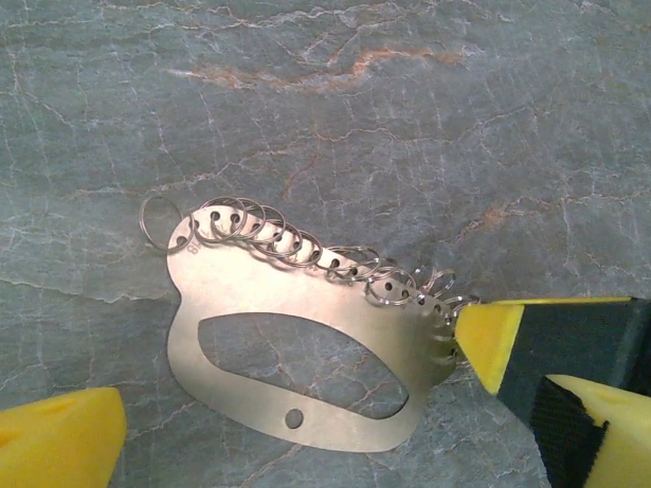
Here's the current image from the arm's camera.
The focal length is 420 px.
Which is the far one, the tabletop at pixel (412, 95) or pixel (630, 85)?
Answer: Pixel (630, 85)
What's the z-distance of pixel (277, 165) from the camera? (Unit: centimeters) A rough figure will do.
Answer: Around 19 cm
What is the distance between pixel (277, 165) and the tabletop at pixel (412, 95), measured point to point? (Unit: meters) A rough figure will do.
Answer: Around 0.09 m
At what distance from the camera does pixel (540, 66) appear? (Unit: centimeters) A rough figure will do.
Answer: Around 28 cm
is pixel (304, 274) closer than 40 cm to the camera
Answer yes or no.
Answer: Yes
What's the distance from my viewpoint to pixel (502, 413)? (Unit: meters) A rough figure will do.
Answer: Around 0.22 m
